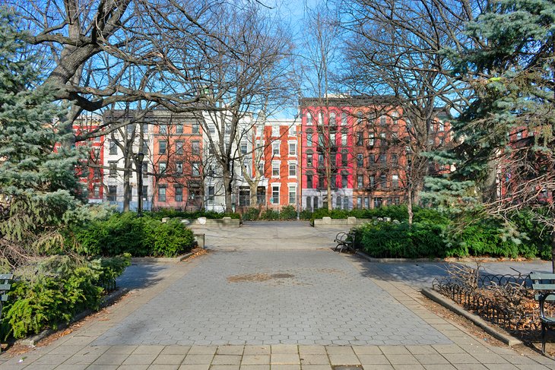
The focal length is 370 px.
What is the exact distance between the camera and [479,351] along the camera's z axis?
4645 mm

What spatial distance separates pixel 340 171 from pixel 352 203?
4874 millimetres

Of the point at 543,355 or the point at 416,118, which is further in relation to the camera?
the point at 416,118

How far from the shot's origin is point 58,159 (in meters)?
5.24

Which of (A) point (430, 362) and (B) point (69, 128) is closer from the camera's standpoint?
(A) point (430, 362)

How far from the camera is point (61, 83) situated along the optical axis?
7.96 metres

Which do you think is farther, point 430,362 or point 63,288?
point 63,288

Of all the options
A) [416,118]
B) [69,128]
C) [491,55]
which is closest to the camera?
[491,55]

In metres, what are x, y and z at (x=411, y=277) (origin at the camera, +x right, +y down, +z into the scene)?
(3.46, 2.39, 9.64)

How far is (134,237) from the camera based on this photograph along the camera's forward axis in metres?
12.4

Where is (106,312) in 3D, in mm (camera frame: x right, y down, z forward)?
(-2960, 2205, 6461)

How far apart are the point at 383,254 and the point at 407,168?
385 inches

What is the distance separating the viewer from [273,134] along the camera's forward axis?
5141 centimetres

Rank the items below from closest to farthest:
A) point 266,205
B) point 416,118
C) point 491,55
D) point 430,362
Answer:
1. point 430,362
2. point 491,55
3. point 416,118
4. point 266,205

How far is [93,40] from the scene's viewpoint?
8055 mm

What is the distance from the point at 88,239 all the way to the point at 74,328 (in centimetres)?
768

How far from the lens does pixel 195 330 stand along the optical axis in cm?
544

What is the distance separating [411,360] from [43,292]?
478cm

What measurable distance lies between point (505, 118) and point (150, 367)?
514 centimetres

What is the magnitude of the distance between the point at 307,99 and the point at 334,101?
10.0 ft

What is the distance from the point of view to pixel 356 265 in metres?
11.5

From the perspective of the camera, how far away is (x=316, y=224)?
29.5 meters

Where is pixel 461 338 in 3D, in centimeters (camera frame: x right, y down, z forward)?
(253, 211, 514)
